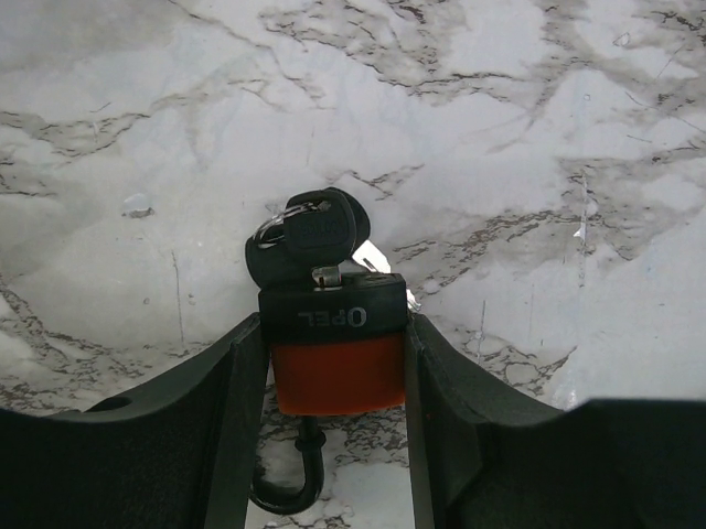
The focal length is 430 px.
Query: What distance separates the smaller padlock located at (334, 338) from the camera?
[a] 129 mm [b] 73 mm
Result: [a]
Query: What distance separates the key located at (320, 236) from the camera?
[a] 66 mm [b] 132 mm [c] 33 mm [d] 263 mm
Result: [b]
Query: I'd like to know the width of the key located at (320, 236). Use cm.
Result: 2.2 cm.
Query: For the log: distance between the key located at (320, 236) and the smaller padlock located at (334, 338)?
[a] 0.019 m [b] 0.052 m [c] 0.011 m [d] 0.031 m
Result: [d]
